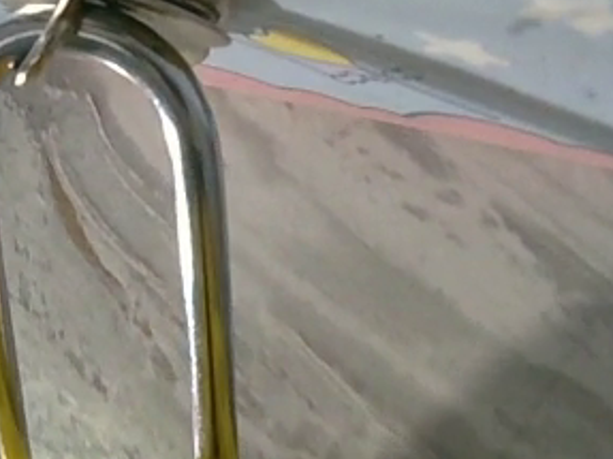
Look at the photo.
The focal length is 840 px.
Seen from the camera, the spot at pixel (1,165) lies further off than the spot at pixel (434,114) by about 4.0 cm.
The photo places the padlock @ (208,340) at a depth of 7.3 cm.
The estimated depth of the spot at pixel (278,41) from the camera is 6.9 cm.
The distance from the padlock @ (208,340) to the spot at pixel (278,41) is 2.6 cm.
The actual distance between the spot at pixel (35,387) and the spot at pixel (351,139) is close to 5.8 cm.
